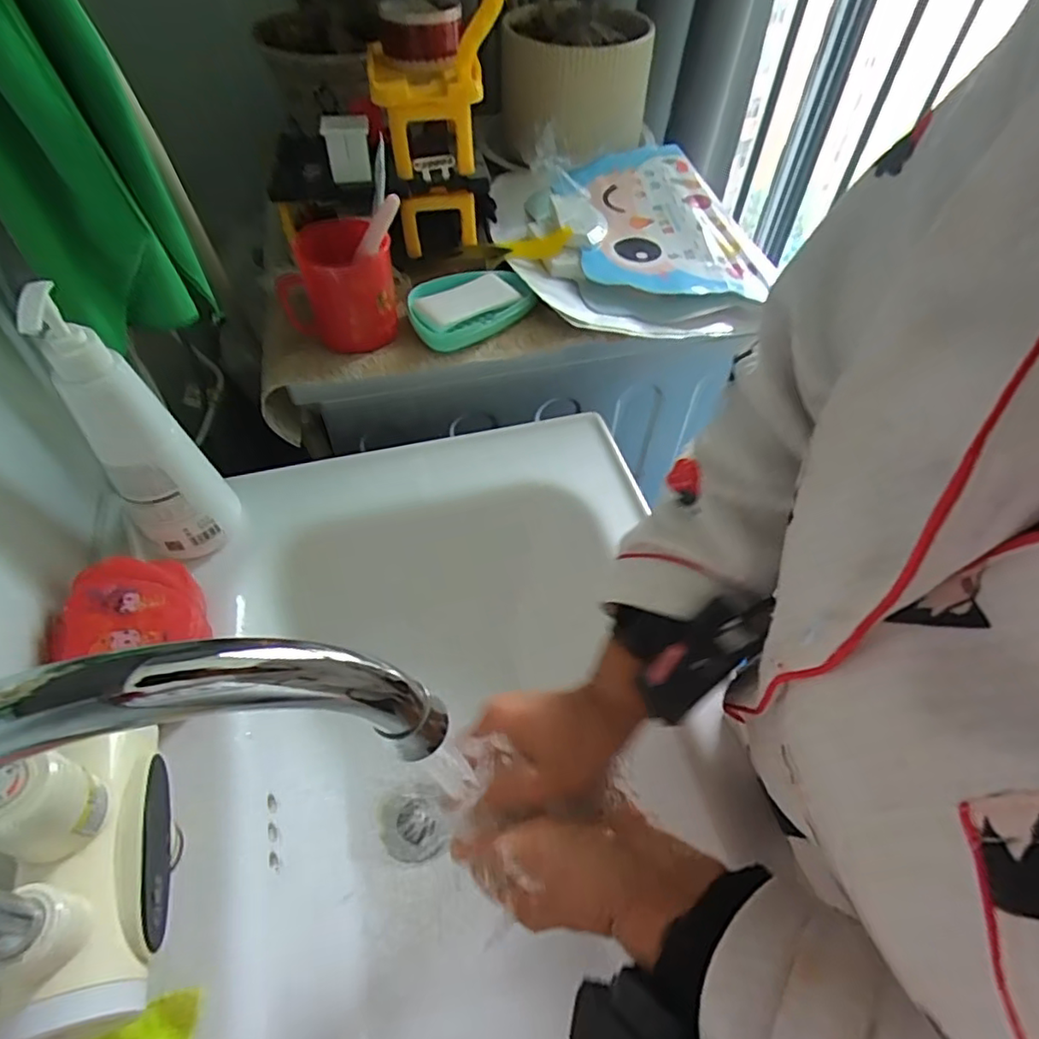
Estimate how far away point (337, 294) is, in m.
0.54
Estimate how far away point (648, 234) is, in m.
0.68
